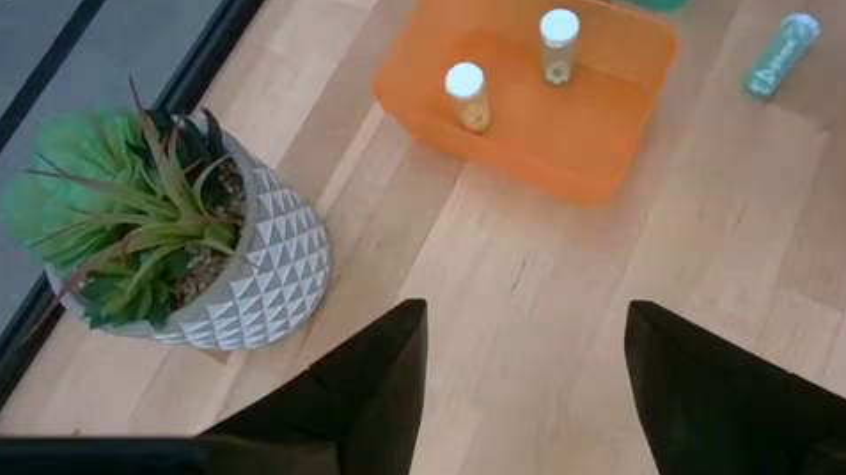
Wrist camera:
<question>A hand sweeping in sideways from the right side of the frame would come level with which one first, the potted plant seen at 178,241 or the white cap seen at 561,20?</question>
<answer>the white cap</answer>
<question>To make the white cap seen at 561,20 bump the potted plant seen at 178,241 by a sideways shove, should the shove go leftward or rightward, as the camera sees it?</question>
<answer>leftward</answer>
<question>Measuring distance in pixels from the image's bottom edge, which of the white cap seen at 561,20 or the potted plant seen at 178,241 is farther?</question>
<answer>the white cap</answer>
